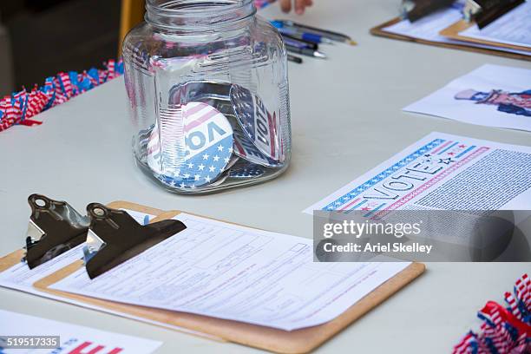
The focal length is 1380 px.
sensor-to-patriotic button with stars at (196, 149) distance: 114.1 centimeters.
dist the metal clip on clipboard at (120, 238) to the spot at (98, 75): 41.9 centimeters.
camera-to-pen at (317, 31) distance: 153.5 centimeters.
